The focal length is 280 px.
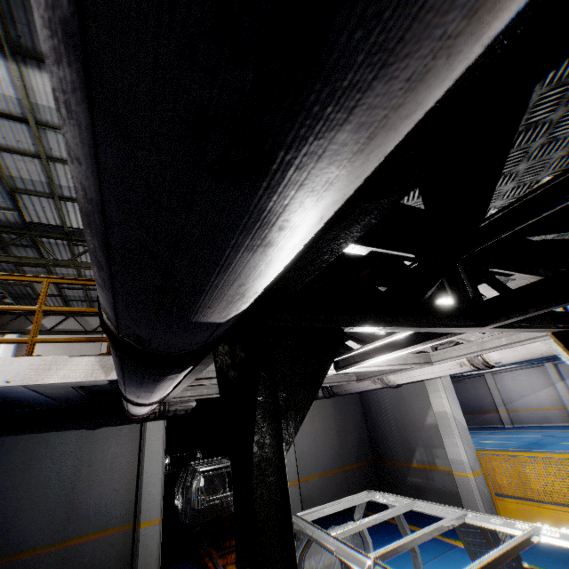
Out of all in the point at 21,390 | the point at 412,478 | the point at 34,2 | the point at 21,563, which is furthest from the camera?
the point at 412,478

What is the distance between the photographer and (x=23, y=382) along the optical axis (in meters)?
3.97

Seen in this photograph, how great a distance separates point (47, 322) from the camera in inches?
567

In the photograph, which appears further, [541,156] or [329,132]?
[541,156]

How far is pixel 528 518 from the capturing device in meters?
6.26

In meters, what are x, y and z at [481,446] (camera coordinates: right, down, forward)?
(10.59, 8.72, 15.30)

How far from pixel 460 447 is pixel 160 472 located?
759 cm

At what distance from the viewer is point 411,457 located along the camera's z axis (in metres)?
8.75

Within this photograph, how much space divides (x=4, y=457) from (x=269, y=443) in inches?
337

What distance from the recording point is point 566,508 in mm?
5723

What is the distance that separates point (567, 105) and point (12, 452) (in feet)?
33.3

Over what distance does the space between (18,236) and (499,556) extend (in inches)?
503

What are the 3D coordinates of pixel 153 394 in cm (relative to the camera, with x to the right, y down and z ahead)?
(-93, 77, 201)

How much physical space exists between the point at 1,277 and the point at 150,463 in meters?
5.48

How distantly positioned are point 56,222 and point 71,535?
8.18 metres

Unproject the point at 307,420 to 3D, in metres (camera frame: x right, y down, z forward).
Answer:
(0.77, 4.63, 9.66)

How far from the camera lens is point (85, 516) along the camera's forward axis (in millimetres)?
6465

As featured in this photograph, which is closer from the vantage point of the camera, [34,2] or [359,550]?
[34,2]

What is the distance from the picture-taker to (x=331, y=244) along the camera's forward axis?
2.58 ft

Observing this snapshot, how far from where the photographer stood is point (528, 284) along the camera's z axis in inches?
78.6

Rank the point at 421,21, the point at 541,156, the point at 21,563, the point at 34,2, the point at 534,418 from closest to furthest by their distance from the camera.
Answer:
the point at 421,21 < the point at 34,2 < the point at 541,156 < the point at 21,563 < the point at 534,418

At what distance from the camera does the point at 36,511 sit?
6168 millimetres

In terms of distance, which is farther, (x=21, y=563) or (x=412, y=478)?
(x=412, y=478)
